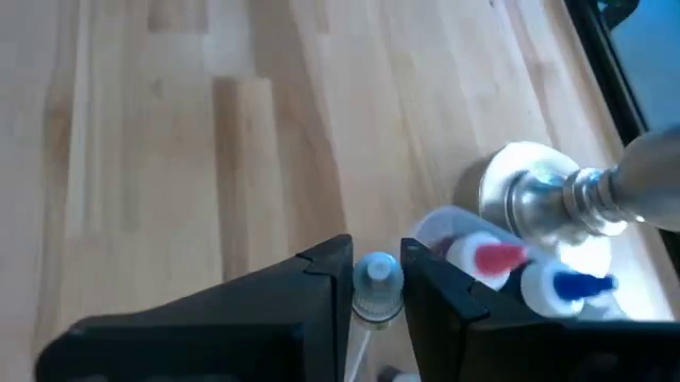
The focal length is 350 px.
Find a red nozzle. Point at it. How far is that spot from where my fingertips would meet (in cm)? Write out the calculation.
Where the fingertips would meet: pixel (379, 250), depth: about 10.9 cm
Red nozzle: pixel (499, 258), depth: about 14.9 cm
Forward = object depth - fingertip depth = 14.9 - 10.9 = 4.0 cm
Right of the fingertips: about 5.6 cm
Down from the fingertips: about 1.0 cm
Straight-line distance = sqrt(forward^2 + right^2 + down^2) = sqrt(4.0^2 + 5.6^2 + 1.0^2) = 7.0 cm
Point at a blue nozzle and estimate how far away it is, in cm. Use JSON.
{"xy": [577, 285], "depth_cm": 15.2}
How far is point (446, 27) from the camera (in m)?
0.336
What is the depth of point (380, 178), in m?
0.266
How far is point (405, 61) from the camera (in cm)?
30.9
